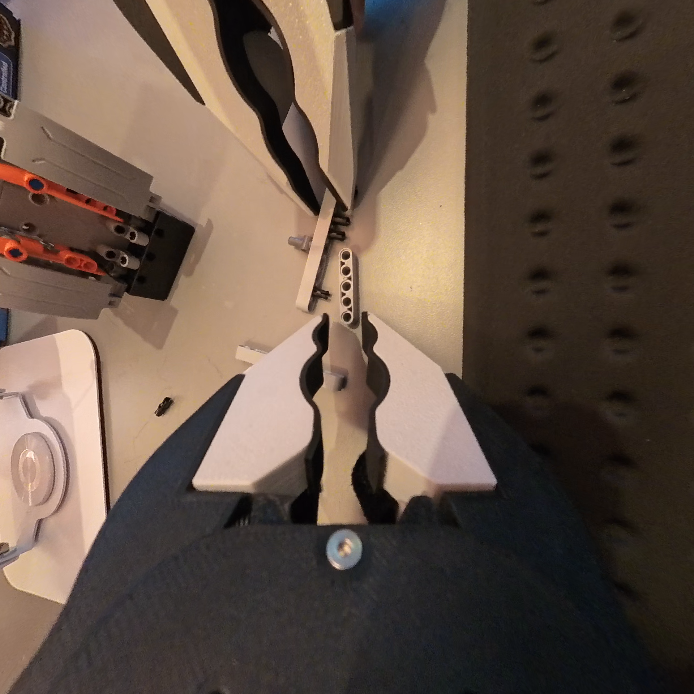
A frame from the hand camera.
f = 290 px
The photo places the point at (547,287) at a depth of 10.8 cm.
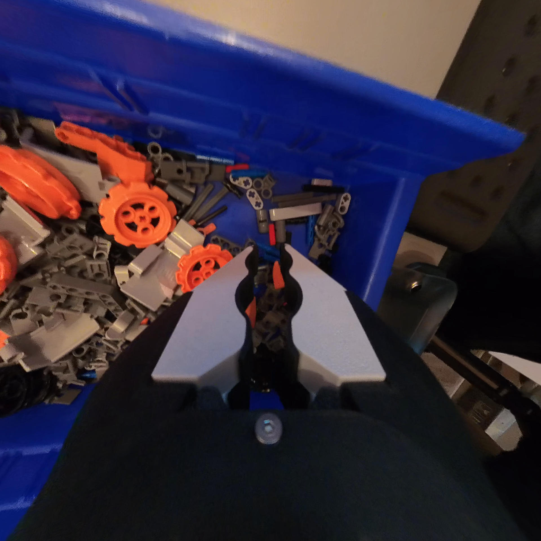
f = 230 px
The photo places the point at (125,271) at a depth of 14.6 cm.
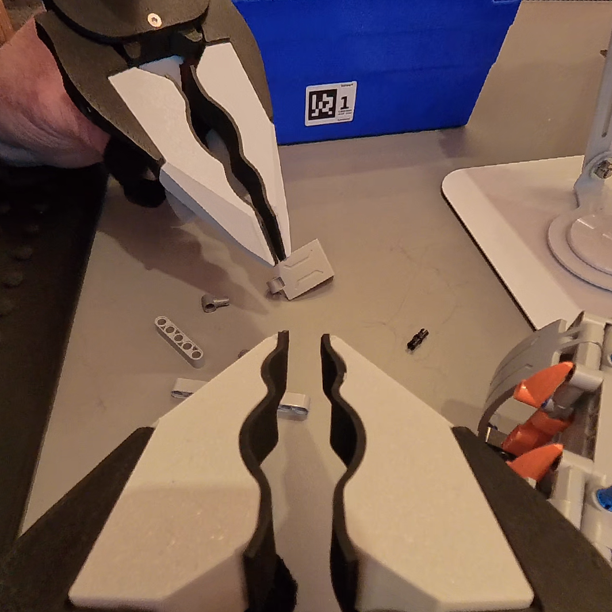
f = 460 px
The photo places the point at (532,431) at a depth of 16.4 cm.
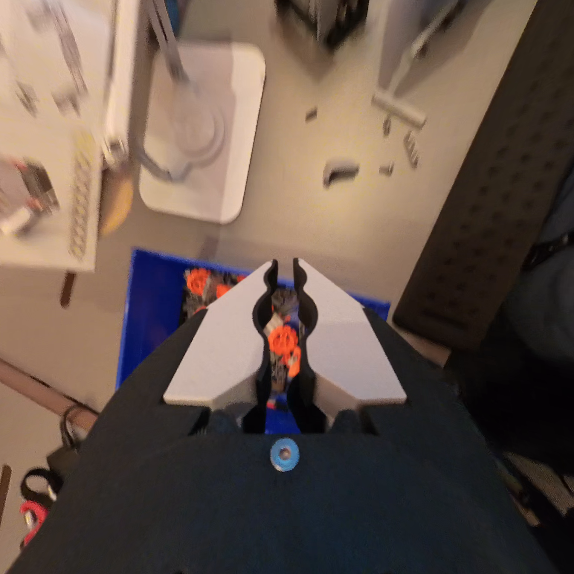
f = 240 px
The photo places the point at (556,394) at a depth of 30.9 cm.
